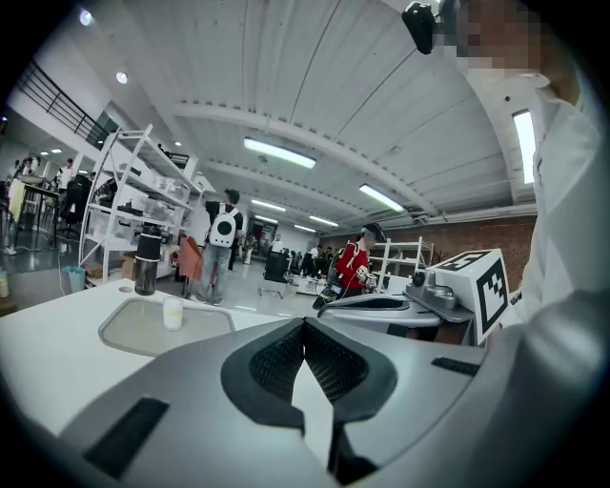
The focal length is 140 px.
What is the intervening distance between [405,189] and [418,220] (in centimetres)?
132.5

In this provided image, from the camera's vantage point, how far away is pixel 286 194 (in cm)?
454.2

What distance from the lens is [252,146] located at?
6.608 feet

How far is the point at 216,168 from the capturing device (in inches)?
130.62

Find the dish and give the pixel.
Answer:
[129,334]

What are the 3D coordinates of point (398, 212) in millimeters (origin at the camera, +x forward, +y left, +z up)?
(3532, -2593, 898)

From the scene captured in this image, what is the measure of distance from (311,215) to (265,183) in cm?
191.4

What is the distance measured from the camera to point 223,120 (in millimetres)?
1637

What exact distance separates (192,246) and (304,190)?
3.134m

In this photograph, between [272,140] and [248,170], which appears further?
[248,170]

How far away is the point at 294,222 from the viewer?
16.141 ft

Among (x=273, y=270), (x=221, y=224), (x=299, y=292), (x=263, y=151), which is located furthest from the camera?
(x=299, y=292)

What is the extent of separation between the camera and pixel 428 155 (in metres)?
1.627

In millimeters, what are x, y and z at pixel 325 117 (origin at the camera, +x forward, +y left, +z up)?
(1621, -286, 1774)

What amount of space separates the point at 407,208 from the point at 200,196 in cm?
516.0

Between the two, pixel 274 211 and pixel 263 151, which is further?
pixel 274 211

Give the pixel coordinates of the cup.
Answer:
(173,312)

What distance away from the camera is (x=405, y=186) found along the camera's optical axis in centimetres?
254.2

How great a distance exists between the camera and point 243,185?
4395 millimetres
